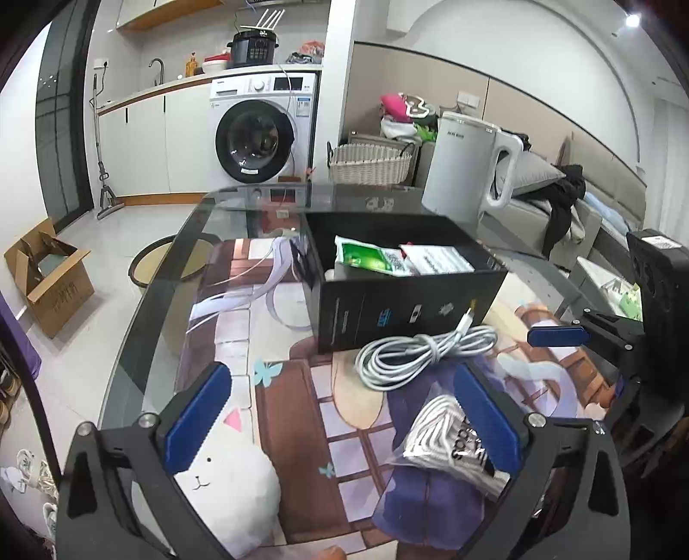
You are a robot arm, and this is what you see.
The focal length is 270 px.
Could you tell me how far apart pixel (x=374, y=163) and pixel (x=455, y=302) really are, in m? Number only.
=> 1.063
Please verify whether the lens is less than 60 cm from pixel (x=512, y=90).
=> no
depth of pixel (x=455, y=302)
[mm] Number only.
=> 217
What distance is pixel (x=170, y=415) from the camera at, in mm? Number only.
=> 64
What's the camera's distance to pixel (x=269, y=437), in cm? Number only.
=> 15.0
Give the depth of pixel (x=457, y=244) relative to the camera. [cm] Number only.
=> 28.2
